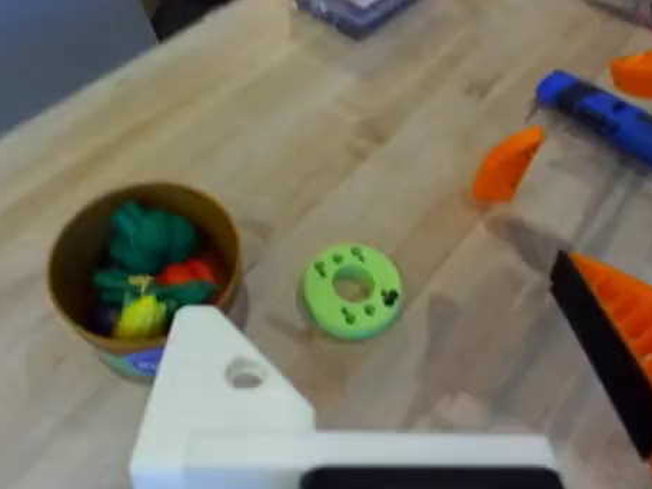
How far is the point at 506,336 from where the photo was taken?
46.8cm

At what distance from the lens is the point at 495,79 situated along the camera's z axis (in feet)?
2.219

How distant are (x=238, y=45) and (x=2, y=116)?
109.1cm

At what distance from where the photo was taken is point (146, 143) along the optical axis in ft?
1.875

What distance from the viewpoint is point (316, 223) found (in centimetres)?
52.4

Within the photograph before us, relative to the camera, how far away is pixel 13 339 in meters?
0.432

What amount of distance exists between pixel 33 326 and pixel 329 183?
12.26 inches

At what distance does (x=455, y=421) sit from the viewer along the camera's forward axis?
42.0 cm

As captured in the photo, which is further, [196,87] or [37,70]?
[37,70]

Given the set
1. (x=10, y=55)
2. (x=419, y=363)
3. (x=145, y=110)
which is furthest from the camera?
(x=10, y=55)

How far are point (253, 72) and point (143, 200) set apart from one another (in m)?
0.301

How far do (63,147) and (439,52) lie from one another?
0.483 m

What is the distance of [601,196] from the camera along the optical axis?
0.573m

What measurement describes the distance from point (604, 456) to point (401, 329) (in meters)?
0.184

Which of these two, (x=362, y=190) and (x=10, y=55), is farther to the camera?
(x=10, y=55)

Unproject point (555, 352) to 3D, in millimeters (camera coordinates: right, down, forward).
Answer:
(201, 95, 462)

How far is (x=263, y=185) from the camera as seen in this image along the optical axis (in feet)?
1.801

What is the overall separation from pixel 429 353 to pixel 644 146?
35.1cm

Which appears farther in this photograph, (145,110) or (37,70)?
(37,70)

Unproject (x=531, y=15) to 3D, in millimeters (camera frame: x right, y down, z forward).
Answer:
(297, -332, 767)

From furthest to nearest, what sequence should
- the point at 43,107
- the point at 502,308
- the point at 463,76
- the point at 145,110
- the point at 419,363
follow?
the point at 43,107 > the point at 463,76 > the point at 145,110 > the point at 502,308 > the point at 419,363

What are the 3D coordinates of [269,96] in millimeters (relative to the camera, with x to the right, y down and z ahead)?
(-68, -178, 628)

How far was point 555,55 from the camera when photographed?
0.716 m
